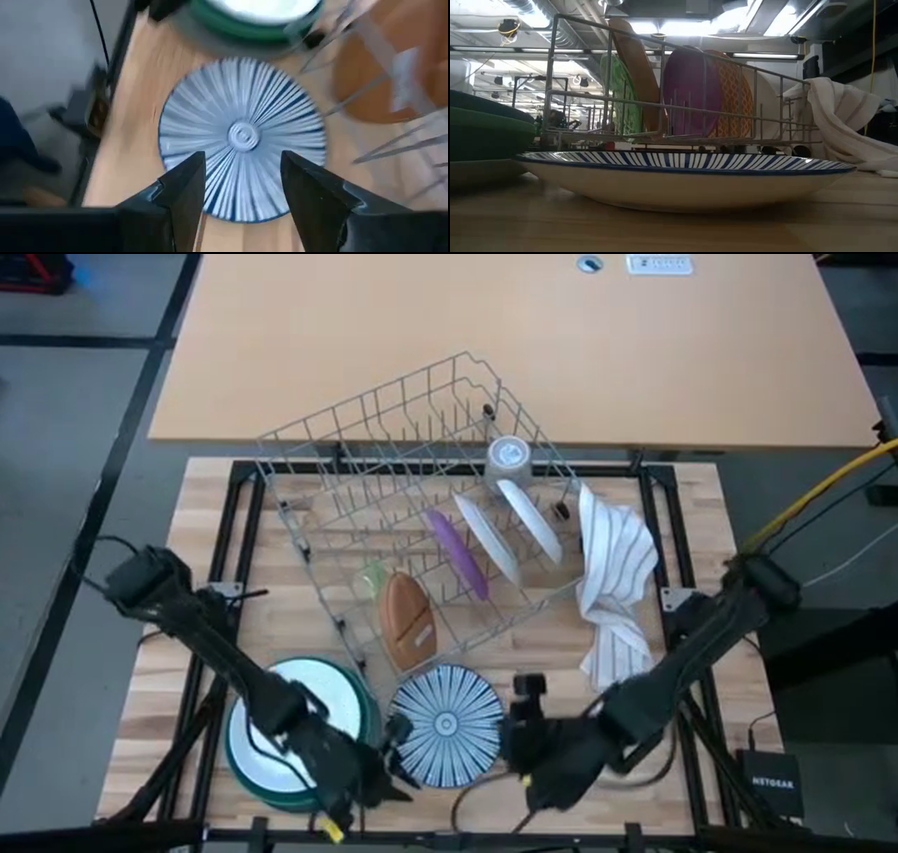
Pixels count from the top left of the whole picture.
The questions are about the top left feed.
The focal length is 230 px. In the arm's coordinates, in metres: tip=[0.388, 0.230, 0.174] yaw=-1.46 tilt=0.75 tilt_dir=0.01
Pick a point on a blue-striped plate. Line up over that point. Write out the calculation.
Blue-striped plate: at (241, 136)
Spot straight below the gripper: (218, 195)
Gap right in the picture: about 0.031 m
Gap up in the picture: about 0.076 m
Picture right, in the arm's axes = (cos(yaw), sin(yaw)) = (cos(-1.46), sin(-1.46)) = (0.111, -0.994)
Picture up, in the arm's axes = (-sin(yaw), cos(yaw)) = (0.994, 0.111)
Move = gap right * picture right + gap up * picture up = 0.031 * (0.111, -0.994) + 0.076 * (0.994, 0.111) = (0.079, -0.022) m
Goal = tip + move = (0.388, 0.230) + (0.079, -0.022) = (0.467, 0.208) m
Length of the move = sqrt(0.079^2 + (-0.022)^2) = 0.082 m
Lined up before moving (within 0.02 m)? 0.082 >= 0.02, so no
